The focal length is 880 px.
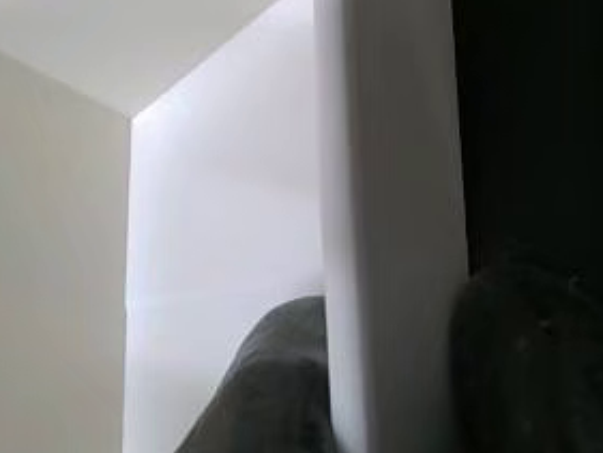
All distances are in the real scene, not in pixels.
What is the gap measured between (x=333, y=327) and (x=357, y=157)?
15 millimetres

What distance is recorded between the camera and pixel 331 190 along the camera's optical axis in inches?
2.96

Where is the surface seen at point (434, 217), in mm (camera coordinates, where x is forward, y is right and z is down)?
(93, 14, -1)

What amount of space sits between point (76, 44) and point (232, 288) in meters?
0.046

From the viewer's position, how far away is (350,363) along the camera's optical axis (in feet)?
0.230

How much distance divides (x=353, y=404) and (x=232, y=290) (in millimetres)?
71

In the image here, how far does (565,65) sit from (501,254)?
27 mm

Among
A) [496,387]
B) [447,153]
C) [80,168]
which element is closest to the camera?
[496,387]

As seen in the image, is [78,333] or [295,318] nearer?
[295,318]

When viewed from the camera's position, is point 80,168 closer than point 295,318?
No

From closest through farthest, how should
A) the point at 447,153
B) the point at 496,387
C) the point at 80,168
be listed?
the point at 496,387 → the point at 447,153 → the point at 80,168

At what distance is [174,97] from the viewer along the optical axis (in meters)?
0.154

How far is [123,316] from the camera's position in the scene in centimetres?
14.5

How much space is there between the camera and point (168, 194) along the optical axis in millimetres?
149

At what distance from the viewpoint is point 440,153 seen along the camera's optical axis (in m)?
0.099

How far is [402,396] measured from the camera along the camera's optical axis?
0.241 ft

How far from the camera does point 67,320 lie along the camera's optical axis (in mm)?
135

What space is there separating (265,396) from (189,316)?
0.231ft

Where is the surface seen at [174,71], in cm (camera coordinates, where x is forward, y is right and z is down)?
(15.2, -2.2, -2.6)

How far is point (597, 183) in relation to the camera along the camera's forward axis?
4.05 inches

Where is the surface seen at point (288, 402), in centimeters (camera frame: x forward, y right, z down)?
(7.1, -0.1, 1.5)

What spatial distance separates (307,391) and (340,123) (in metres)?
0.023

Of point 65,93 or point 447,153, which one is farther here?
point 65,93
